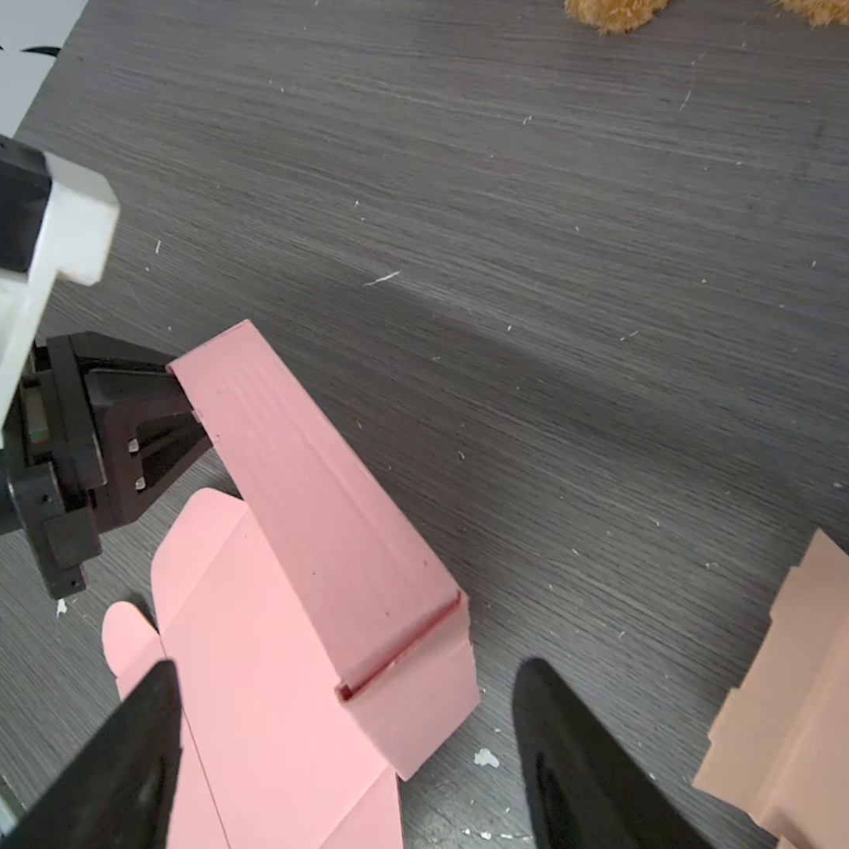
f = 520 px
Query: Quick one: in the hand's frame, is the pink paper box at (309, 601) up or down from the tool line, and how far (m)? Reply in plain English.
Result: For the arm to point straight at the pink paper box at (309, 601), its up/down shift in the end effector's frame is 0.025 metres down.
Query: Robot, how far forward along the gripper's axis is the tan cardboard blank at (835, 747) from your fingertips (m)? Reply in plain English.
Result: In the pointing direction, the distance still to close between the jaws and the tan cardboard blank at (835, 747) is 0.057 metres.
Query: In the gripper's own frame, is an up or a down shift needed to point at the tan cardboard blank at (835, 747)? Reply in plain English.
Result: In the end effector's frame, pointing straight at the tan cardboard blank at (835, 747) requires the gripper to move down.
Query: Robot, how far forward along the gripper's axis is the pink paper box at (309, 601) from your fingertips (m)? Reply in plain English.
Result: In the pointing direction, the distance still to close between the jaws and the pink paper box at (309, 601) is 0.040 metres.
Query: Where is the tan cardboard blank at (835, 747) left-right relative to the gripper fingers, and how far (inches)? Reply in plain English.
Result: The arm's lateral step to align the jaws with the tan cardboard blank at (835, 747) is 7.4 inches to the right.
